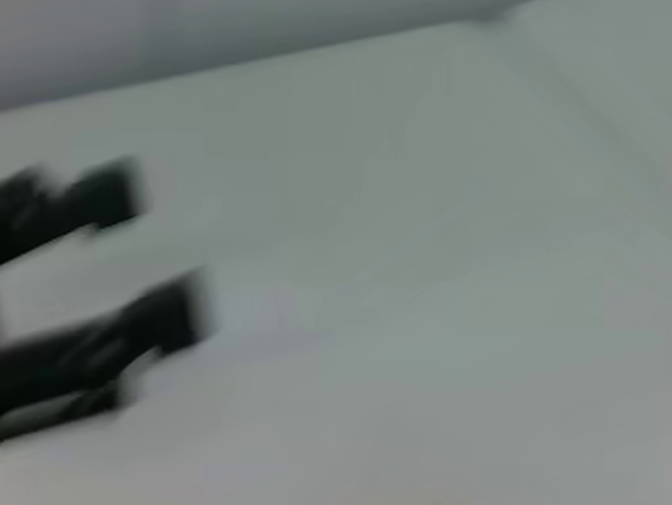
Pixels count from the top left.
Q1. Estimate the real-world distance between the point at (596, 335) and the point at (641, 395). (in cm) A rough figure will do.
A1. It comes to 3cm.

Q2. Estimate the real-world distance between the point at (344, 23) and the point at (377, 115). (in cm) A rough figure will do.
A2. It comes to 11cm.

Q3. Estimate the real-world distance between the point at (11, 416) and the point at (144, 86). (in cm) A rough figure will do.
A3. It comes to 38cm.

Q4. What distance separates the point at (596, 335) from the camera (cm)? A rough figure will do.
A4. Around 51cm.

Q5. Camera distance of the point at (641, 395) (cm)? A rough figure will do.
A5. The depth is 49cm.

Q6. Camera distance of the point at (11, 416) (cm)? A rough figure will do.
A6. It's 29cm away.

